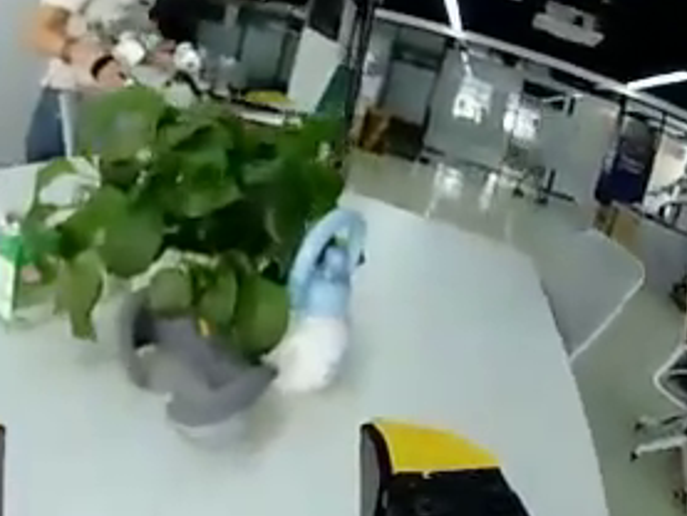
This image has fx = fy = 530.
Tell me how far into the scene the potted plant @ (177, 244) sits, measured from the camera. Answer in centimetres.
approx. 48.3 cm
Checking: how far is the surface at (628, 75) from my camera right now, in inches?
approx. 225.9 in
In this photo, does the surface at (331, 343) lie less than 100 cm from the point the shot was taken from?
yep
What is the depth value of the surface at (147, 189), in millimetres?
approx. 479 mm
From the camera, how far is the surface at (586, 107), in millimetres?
approx. 6031 mm
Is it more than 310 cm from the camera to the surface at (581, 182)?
yep
